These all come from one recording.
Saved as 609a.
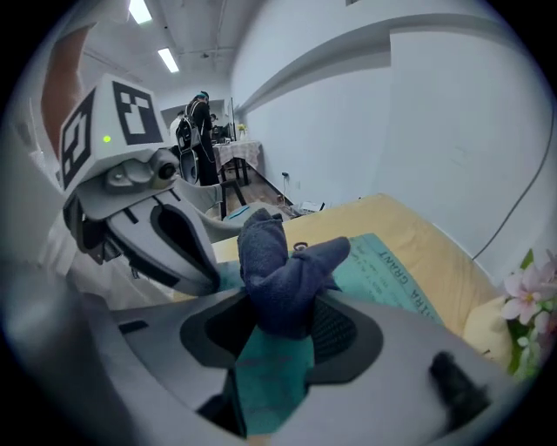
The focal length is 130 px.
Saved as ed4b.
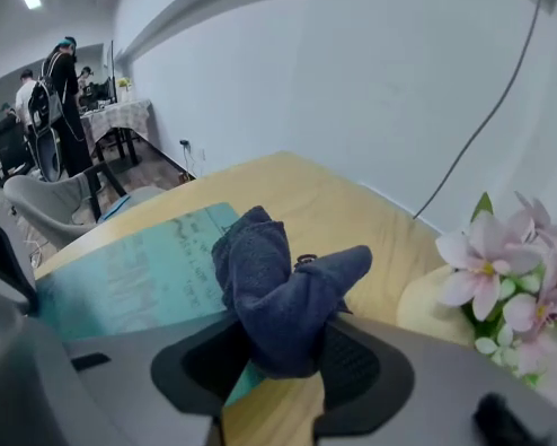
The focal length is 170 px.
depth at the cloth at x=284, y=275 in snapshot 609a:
0.086m
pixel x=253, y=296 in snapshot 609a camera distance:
0.083m
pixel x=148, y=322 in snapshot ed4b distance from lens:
0.094m
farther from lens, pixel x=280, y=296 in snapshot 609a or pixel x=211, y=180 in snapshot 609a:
Pixel x=211, y=180 in snapshot 609a
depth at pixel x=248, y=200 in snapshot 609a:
1.907m
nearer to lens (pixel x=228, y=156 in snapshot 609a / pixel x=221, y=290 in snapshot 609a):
Pixel x=221, y=290 in snapshot 609a
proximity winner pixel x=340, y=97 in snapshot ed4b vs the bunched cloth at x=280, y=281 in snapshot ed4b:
The bunched cloth at x=280, y=281 in snapshot ed4b
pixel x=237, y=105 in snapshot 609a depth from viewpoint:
2.468m
